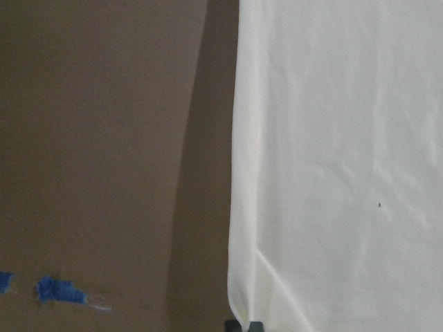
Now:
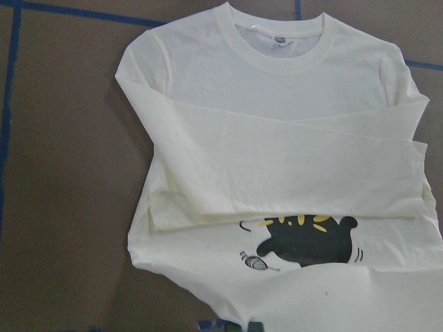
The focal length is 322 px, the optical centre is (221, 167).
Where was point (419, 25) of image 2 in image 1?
out of view
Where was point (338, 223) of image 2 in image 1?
out of view
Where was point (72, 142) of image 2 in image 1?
out of view
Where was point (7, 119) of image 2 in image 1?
out of view
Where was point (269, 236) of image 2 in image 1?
out of view
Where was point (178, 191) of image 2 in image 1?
out of view
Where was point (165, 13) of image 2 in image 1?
out of view
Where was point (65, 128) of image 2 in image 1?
out of view
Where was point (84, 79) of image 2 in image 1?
out of view
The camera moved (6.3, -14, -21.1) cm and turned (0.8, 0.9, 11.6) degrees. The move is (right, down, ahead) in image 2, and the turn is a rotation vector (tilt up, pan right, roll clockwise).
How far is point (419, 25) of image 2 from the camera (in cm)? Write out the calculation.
Same point in image 1: out of view, so can't triangulate
Depth ≈ 56.6 cm
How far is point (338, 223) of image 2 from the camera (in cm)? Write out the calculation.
Same point in image 1: out of view, so can't triangulate
Depth ≈ 43.6 cm
